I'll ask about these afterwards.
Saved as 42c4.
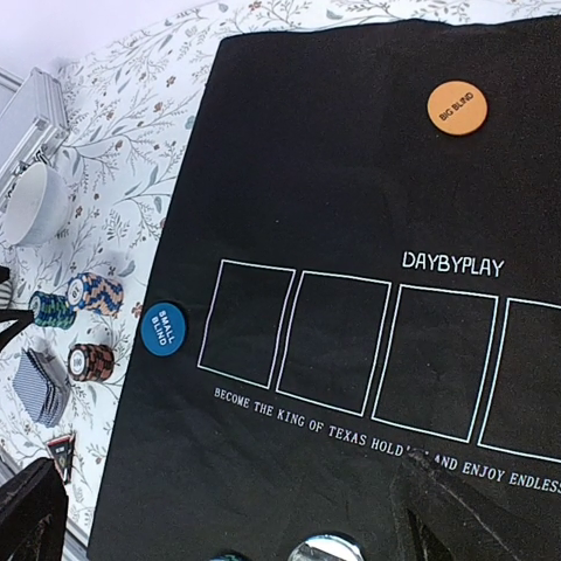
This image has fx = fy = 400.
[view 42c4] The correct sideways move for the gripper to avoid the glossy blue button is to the right.
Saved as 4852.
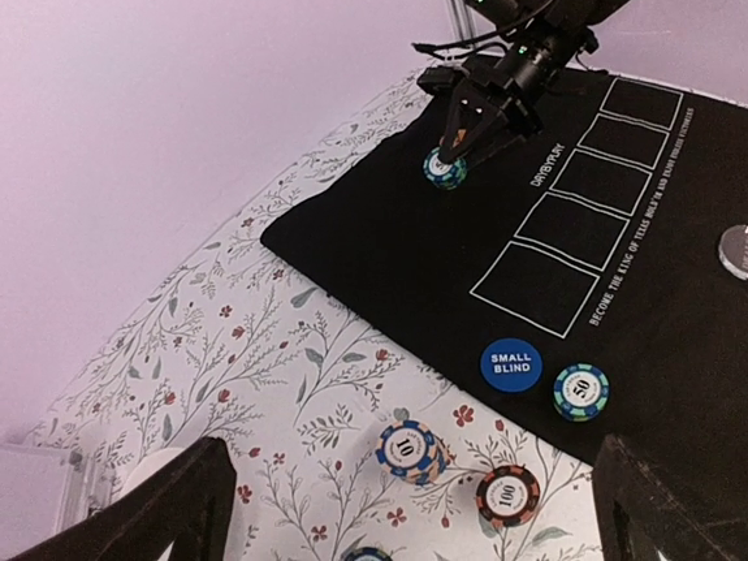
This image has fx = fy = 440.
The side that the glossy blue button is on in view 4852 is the right.
